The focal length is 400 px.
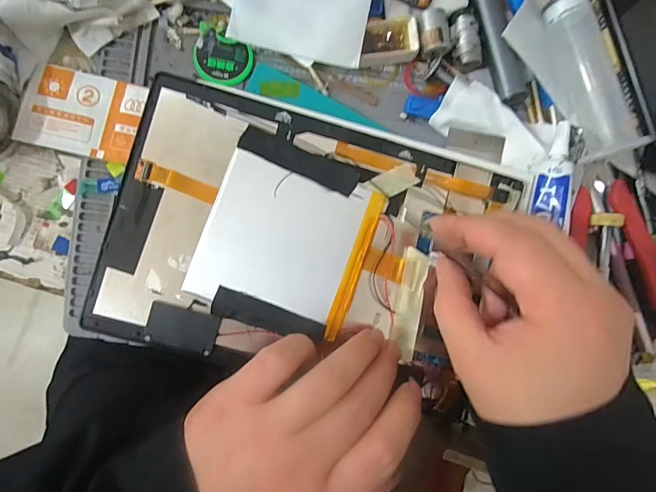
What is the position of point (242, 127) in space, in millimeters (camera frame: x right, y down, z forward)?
(-52, -72, 240)

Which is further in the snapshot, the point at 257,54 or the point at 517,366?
the point at 257,54

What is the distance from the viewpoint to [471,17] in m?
0.260

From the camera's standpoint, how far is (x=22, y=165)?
24.1 cm

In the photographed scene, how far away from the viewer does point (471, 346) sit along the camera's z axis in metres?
0.201

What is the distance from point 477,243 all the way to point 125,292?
0.194 metres

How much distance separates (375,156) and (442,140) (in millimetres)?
56

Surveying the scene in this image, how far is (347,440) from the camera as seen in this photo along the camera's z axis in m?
0.183

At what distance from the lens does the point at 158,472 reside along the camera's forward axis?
0.599 feet

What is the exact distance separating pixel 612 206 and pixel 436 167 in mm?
126

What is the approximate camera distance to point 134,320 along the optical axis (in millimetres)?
225

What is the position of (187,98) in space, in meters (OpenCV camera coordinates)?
(-0.085, -0.089, 0.238)

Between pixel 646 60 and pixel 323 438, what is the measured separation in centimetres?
32.9

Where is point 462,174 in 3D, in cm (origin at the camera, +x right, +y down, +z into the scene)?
(8.5, -4.6, 25.7)

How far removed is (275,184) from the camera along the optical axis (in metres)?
0.239

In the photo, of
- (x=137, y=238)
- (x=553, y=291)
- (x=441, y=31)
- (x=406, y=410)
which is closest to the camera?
(x=553, y=291)

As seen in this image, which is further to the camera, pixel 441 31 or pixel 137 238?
pixel 441 31

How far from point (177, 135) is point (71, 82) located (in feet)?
0.249

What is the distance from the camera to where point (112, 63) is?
0.248 metres

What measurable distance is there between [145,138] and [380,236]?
6.06 inches

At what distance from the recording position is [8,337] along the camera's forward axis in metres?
0.874

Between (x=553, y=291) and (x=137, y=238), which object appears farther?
(x=137, y=238)

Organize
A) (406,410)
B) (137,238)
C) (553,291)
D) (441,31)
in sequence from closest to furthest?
(553,291), (406,410), (137,238), (441,31)
